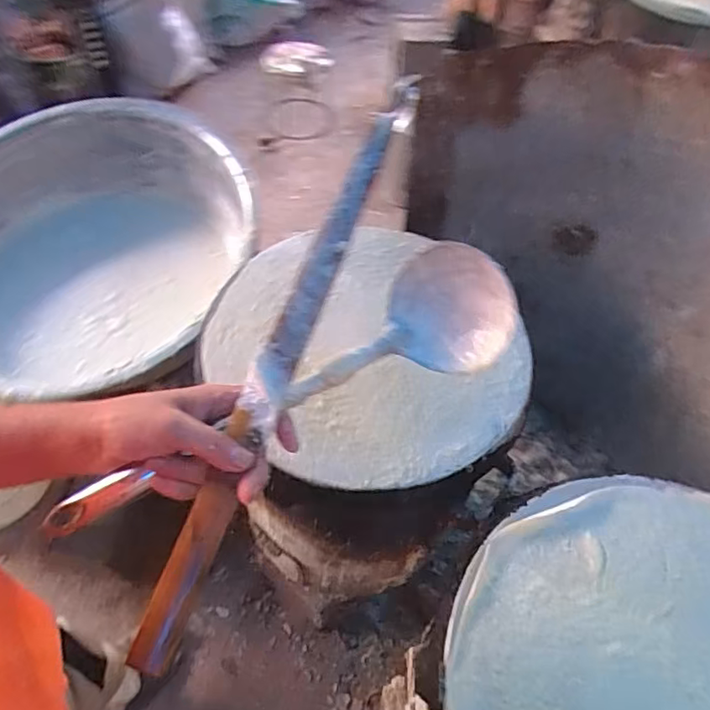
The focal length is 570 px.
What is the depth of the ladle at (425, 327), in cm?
39.2
